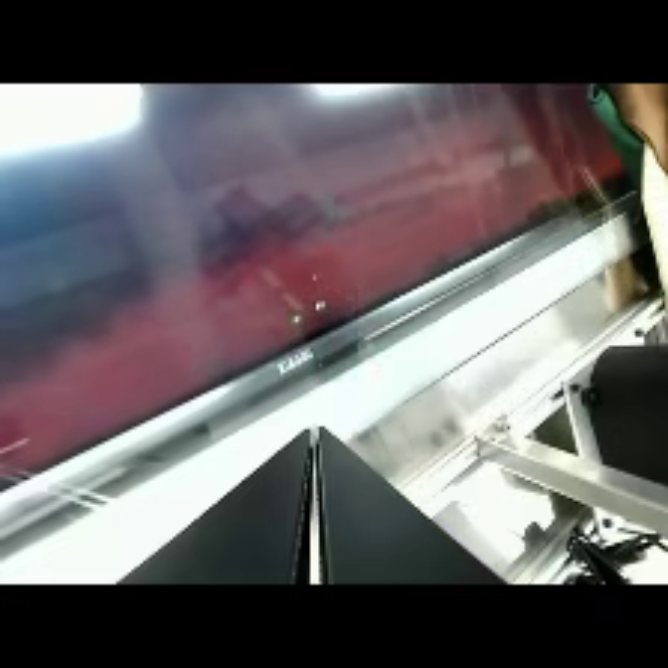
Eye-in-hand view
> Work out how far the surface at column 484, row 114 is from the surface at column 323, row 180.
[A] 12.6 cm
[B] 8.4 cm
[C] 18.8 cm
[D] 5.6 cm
C
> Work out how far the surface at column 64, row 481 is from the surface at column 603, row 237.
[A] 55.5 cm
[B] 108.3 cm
A
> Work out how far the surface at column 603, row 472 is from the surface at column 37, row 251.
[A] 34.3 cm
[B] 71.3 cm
A
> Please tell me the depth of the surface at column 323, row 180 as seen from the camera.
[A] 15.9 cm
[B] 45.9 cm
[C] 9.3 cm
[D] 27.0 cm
B
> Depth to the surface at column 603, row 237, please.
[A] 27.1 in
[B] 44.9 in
A
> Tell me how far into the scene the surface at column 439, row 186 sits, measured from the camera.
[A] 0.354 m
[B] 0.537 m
B
